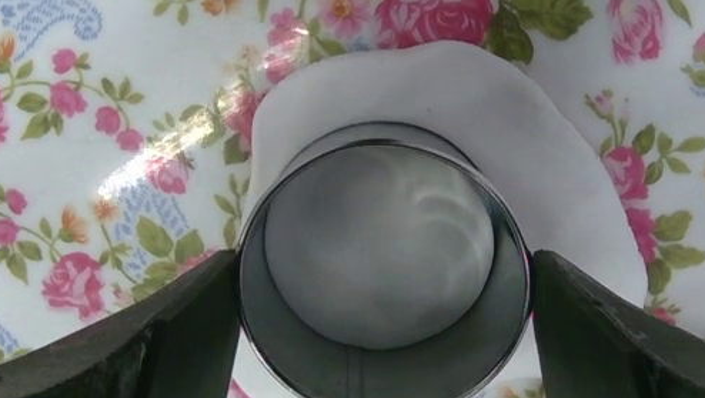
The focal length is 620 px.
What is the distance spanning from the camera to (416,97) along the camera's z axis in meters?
0.163

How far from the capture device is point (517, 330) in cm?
15.2

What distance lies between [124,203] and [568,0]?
133mm

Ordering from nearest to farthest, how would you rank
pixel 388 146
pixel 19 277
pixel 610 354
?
pixel 610 354 → pixel 388 146 → pixel 19 277

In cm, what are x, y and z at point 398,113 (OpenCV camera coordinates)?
(1.3, -2.3, 16.6)

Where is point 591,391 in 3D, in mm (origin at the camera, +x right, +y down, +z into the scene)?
(38, 31, 97)

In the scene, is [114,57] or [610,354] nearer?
[610,354]

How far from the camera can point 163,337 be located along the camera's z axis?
95 millimetres

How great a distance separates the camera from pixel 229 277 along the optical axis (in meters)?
0.130

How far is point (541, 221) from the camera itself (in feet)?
0.561

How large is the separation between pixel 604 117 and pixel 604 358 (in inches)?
3.69

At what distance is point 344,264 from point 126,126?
0.229 feet

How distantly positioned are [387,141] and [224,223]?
0.173ft

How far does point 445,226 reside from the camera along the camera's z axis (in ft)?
0.549

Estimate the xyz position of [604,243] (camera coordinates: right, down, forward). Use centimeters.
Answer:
(7.0, 1.2, 16.8)

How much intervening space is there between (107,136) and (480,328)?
0.113 metres

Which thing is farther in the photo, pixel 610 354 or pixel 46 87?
pixel 46 87

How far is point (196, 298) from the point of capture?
110 millimetres

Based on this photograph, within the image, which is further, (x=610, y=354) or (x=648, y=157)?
(x=648, y=157)

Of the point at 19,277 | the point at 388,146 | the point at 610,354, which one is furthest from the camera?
the point at 19,277

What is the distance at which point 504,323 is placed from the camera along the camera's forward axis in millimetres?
158

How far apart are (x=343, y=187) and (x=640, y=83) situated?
8.6cm

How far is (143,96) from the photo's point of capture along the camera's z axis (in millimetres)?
168
